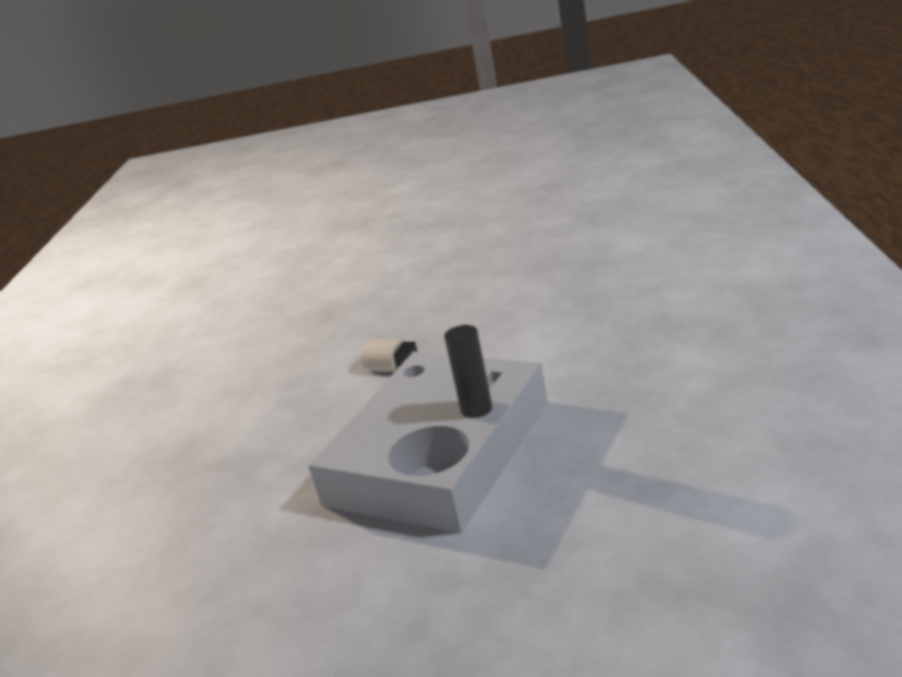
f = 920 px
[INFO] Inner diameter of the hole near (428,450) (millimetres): 45 millimeters
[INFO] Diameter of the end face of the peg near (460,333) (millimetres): 19 millimeters
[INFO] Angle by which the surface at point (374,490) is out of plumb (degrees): 0°
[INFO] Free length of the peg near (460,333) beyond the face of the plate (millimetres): 50 millimeters
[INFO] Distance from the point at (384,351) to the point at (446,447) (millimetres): 126 millimeters
